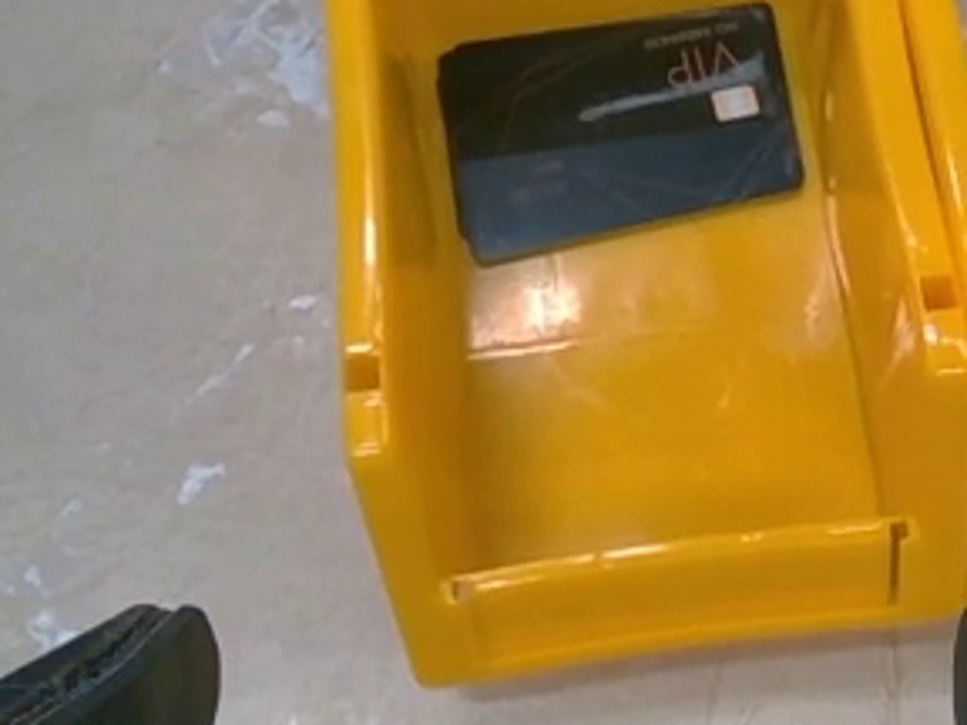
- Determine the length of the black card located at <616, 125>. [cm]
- 8.7 centimetres
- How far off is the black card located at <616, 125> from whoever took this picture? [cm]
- 37.1 centimetres
